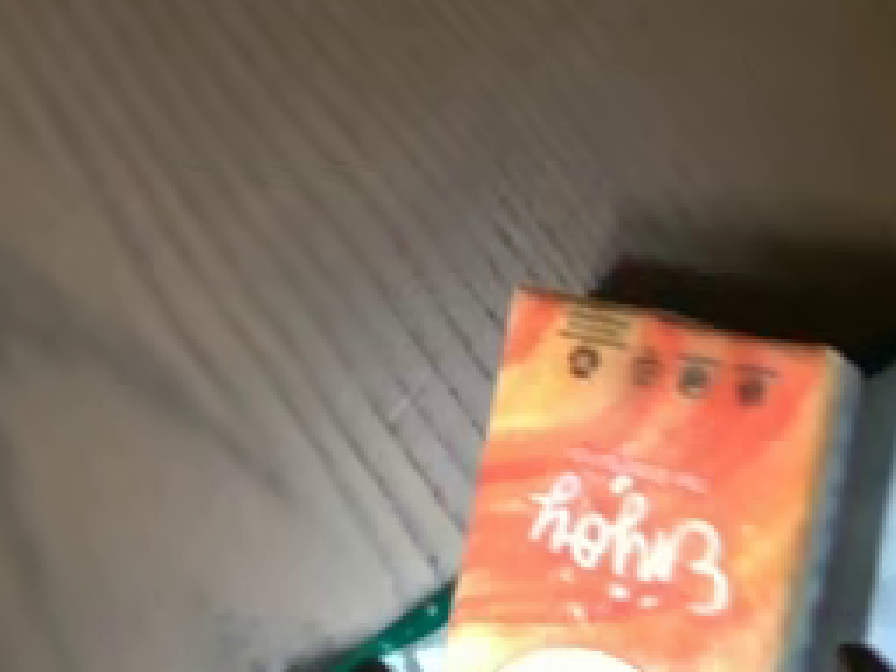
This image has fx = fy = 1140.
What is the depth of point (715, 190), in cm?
18.9
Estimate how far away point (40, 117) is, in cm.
22.9
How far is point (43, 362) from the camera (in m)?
0.232
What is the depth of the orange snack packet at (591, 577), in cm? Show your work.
Actual span ≈ 5.1 cm
Edge pixels: (465, 552), (808, 620)
Span in the image = sqrt((808 - 465)^2 + (620 - 552)^2) = 350 px
Distance from the camera = focal length * actual span / span in the image = 1140 * 5.1 / 350 = 16.6 cm
